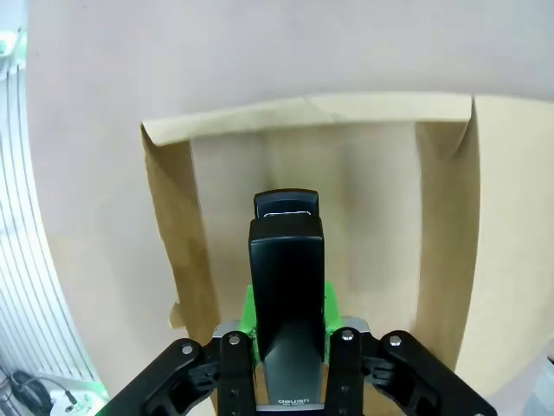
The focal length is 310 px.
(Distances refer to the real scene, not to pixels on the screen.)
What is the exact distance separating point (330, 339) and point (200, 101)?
19.8 centimetres

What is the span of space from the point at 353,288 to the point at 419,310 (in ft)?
0.226

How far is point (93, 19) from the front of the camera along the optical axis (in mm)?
212

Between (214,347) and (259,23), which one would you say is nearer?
(214,347)

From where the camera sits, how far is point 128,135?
0.778 ft

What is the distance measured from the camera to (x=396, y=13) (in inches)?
8.22

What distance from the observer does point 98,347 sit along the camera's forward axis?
288mm

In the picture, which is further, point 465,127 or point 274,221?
point 465,127

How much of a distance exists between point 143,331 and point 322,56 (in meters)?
0.299

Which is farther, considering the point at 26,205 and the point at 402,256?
the point at 26,205

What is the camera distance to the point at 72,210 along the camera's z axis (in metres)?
0.253

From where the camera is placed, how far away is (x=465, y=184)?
169 mm

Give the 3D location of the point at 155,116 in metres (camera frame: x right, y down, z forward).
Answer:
(-0.100, -0.079, 0.234)

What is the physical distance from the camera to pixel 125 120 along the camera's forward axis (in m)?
0.234

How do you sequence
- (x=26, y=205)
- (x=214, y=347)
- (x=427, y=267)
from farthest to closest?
(x=26, y=205)
(x=427, y=267)
(x=214, y=347)

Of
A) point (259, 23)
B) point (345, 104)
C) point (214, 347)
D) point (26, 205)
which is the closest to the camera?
point (214, 347)

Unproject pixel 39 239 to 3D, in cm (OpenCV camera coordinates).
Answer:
(-39.8, 4.3, 41.4)

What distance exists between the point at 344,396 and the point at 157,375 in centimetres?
5.8

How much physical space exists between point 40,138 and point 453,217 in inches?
14.28

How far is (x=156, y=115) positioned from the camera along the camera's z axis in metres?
0.233

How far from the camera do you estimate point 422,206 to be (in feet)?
0.784

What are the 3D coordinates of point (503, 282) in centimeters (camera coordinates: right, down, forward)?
(15.1, 4.6, 16.8)

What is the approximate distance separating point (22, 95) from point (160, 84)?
0.351 metres
